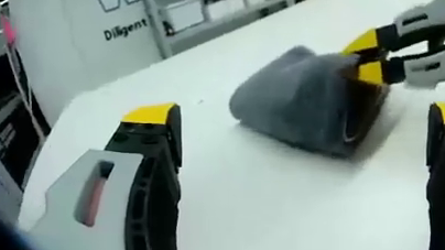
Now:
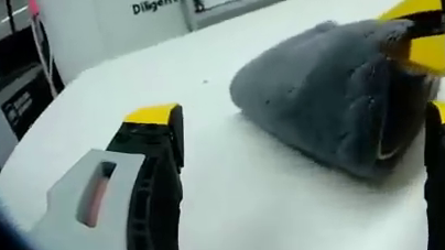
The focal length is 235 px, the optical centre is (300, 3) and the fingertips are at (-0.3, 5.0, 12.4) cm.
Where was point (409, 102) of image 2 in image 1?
[367, 101]
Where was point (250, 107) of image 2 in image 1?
[250, 117]
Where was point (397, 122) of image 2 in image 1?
[356, 115]
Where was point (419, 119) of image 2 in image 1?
[372, 112]
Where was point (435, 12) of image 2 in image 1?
[373, 48]
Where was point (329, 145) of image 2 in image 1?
[311, 136]
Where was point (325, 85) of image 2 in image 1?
[312, 97]
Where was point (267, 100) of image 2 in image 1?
[268, 110]
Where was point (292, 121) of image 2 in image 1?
[284, 123]
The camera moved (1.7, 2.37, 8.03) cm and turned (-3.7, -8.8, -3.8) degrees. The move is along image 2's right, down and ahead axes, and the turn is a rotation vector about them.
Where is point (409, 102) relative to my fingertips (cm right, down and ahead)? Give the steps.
In image 1: (367, 101)
Lens distortion: too large to triangulate
Estimated depth ≈ 15.0 cm
Right of the camera ≈ 8.1 cm
Down from the camera ≈ 7.4 cm
From the fingertips = (right, down, depth) − fingertips = (8.1, 7.4, 15.0) − (-0.3, 5.0, 12.4) = (8.4, 2.4, 2.6) cm
Between the fingers? no
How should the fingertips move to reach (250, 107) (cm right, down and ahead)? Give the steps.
In image 1: (250, 117)
Lens distortion: too large to triangulate
Estimated depth ≈ 20.7 cm
Right of the camera ≈ -4.8 cm
Down from the camera ≈ 9.9 cm
From the fingertips = (right, down, depth) − fingertips = (-4.8, 9.9, 20.7) − (-0.3, 5.0, 12.4) = (-4.5, 4.9, 8.3) cm
Between the fingers? no
